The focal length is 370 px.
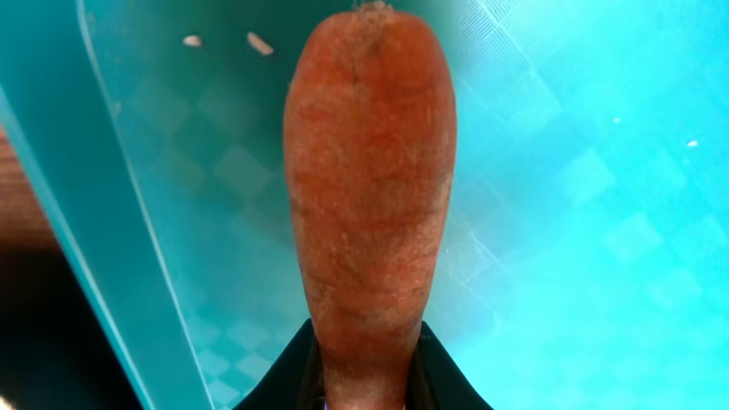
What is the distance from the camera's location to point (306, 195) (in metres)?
0.066

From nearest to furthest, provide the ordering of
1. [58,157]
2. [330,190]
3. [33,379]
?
[330,190]
[58,157]
[33,379]

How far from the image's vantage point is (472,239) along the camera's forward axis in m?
0.104

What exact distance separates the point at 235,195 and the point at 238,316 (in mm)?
47

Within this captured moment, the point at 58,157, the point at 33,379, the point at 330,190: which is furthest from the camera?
the point at 33,379

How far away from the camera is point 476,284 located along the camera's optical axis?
113mm

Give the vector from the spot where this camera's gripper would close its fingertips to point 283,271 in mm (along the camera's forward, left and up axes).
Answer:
(19, 24, 14)

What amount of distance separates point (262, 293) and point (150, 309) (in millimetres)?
35

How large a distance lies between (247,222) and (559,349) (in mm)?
111

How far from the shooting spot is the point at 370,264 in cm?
6.7

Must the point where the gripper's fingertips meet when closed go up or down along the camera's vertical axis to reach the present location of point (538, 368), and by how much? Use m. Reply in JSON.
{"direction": "down", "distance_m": 0.024}

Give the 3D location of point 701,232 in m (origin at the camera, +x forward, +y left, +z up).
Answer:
(0.100, -0.091, -0.007)

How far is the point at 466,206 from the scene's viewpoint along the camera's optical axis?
0.099 metres

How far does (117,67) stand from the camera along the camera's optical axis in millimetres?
85

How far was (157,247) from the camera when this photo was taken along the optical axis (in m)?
0.111

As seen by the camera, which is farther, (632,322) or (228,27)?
(632,322)

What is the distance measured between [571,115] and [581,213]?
0.028 metres

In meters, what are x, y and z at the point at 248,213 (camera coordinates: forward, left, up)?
(0.104, 0.033, -0.002)

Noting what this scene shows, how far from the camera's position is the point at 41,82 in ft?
0.256

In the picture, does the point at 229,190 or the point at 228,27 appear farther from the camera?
the point at 229,190

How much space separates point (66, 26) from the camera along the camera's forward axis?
0.257 feet

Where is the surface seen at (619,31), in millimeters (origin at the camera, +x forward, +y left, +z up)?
(77, -53, 37)

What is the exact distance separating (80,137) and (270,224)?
5.0 cm

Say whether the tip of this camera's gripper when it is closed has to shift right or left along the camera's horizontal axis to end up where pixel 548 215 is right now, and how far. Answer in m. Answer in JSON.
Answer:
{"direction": "right", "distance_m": 0.050}

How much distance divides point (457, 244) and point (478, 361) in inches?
2.09

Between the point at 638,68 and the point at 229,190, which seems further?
the point at 229,190

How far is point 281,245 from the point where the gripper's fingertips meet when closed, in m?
0.035
